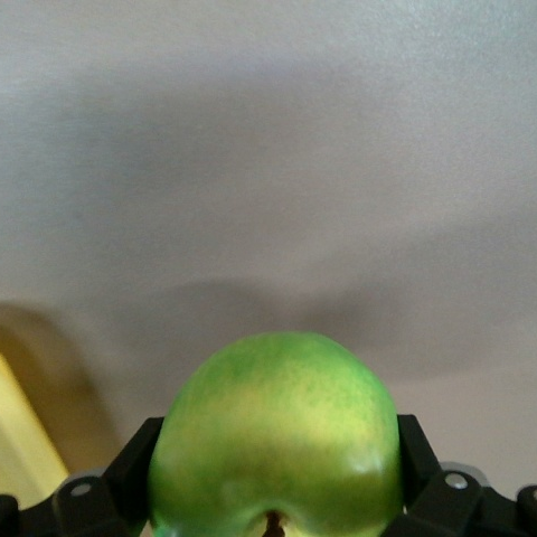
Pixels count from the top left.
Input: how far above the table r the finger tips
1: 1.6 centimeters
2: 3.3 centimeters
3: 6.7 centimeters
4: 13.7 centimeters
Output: 3
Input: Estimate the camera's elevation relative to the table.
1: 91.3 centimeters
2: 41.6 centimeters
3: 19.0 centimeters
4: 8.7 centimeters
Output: 3
